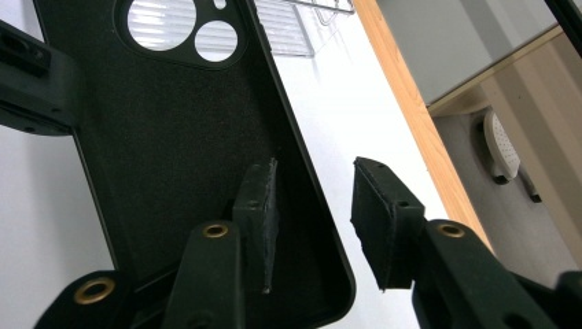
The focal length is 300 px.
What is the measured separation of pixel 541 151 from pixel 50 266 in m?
1.440

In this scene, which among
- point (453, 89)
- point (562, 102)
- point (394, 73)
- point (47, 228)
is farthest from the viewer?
point (453, 89)

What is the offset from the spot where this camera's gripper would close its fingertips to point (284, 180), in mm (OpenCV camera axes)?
(-11, 0, 12)

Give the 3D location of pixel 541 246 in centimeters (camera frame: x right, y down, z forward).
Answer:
(134.1, 43.9, 158.1)

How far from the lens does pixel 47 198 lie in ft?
0.625

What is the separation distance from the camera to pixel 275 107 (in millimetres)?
130

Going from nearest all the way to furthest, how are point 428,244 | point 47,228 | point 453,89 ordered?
point 428,244, point 47,228, point 453,89

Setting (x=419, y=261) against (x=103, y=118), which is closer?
(x=419, y=261)

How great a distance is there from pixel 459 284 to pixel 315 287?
0.208ft

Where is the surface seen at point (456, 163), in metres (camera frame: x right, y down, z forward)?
(0.846, -0.002, 1.514)

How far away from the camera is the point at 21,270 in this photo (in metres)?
0.172

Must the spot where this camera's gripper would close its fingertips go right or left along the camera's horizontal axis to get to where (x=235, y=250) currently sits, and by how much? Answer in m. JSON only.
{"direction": "left", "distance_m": 0.020}

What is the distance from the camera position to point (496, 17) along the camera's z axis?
1135 millimetres

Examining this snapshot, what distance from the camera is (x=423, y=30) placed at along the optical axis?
54.23 inches

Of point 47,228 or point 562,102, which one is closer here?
point 47,228

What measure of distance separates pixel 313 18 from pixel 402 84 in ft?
0.575

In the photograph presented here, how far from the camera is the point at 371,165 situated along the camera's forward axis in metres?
0.101

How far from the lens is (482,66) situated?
1.200 meters

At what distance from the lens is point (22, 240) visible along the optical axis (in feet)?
0.582

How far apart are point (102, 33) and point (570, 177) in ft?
4.673

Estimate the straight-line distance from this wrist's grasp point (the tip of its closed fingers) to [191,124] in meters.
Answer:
0.060

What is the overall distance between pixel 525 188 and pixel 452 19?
1119 millimetres

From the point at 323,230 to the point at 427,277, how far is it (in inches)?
1.74

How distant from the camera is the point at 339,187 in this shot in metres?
0.305

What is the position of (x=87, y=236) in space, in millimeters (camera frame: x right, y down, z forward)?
(-132, 47, 192)

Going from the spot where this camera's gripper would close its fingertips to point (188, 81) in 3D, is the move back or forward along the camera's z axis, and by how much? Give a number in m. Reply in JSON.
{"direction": "forward", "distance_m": 0.024}

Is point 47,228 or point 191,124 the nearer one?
point 191,124
